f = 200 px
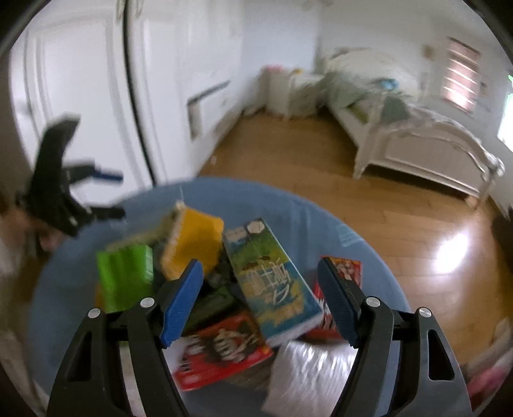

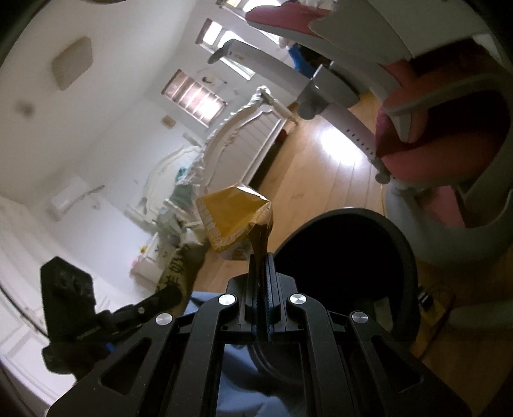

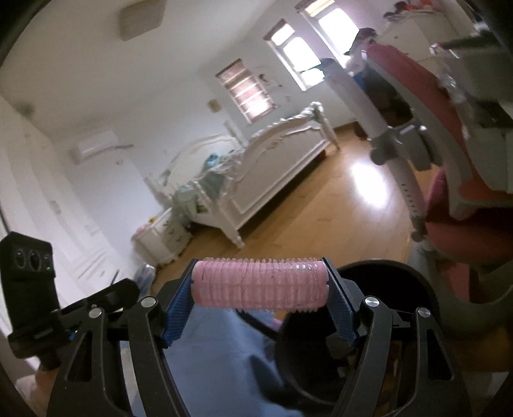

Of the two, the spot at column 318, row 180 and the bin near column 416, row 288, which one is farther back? the spot at column 318, row 180
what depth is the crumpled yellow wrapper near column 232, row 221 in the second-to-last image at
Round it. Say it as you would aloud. twelve centimetres
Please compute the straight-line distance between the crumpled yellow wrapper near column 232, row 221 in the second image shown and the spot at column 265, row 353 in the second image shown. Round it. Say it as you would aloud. twenty-four centimetres
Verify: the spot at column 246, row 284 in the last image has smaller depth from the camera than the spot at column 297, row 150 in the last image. yes
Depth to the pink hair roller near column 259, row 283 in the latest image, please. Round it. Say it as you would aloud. ten centimetres
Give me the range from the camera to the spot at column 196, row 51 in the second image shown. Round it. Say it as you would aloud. two hundred seventy-eight centimetres
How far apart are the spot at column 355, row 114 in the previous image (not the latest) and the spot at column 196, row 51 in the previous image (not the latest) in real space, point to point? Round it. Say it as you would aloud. three hundred thirty-eight centimetres
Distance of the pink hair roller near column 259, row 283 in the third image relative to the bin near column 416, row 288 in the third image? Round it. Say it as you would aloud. thirty-one centimetres
